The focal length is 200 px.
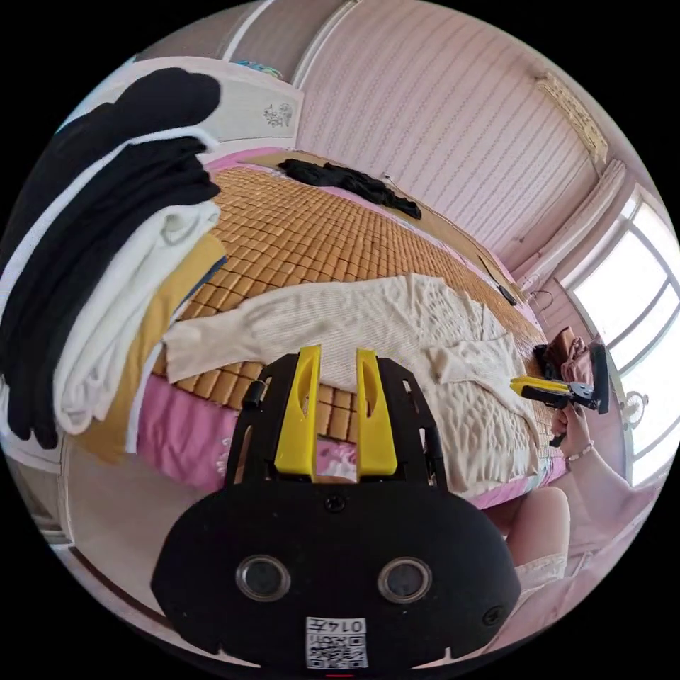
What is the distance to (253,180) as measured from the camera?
0.598 meters

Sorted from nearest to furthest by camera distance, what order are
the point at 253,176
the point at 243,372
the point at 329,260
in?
the point at 243,372 → the point at 329,260 → the point at 253,176

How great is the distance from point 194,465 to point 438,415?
379mm

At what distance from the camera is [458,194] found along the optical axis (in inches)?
55.80

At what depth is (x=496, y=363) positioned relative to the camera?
1.666ft

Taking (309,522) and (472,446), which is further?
(472,446)

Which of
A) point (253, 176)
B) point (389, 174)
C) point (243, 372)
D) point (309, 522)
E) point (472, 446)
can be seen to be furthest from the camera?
point (389, 174)

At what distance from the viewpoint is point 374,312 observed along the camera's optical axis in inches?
15.34

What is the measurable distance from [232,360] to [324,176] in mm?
995

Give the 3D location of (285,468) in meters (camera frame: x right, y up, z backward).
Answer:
(-0.020, -0.042, -0.059)

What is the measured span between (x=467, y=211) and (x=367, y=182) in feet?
4.510

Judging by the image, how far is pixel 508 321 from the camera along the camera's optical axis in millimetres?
789

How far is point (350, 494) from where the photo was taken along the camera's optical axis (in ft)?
0.157

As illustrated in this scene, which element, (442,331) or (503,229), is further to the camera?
(503,229)

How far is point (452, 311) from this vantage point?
21.65 inches

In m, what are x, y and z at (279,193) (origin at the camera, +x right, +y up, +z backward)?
(-0.237, 0.569, -0.592)

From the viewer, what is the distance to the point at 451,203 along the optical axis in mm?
1515

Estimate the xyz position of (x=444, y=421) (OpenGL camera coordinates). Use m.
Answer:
(0.182, -0.136, -0.317)

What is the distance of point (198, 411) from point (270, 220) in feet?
1.633

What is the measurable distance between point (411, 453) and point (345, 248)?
1.756 ft

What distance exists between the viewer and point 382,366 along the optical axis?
4.14 inches

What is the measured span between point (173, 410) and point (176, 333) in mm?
110
